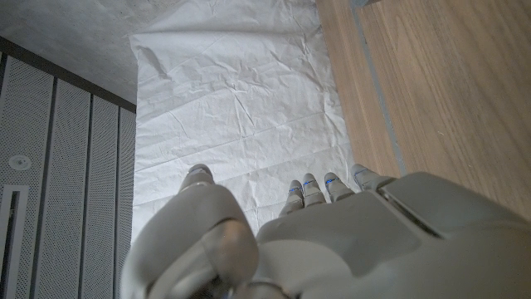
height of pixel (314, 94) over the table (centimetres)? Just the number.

7.5

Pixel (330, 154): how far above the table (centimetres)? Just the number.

6.2

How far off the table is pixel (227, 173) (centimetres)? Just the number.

41.5

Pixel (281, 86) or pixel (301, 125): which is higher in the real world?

pixel (281, 86)

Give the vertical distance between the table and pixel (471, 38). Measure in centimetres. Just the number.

0.0

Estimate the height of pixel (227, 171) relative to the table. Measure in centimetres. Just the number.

41.4

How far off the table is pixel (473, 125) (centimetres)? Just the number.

0.0

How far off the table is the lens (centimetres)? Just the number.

14.7

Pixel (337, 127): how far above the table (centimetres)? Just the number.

2.6

